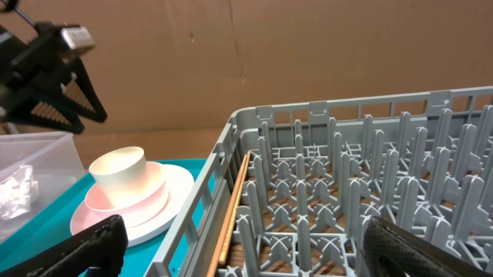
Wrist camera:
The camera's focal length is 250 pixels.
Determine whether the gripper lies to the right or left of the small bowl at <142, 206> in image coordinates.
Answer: Right.
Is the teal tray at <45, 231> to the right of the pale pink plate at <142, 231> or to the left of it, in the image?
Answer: Left.
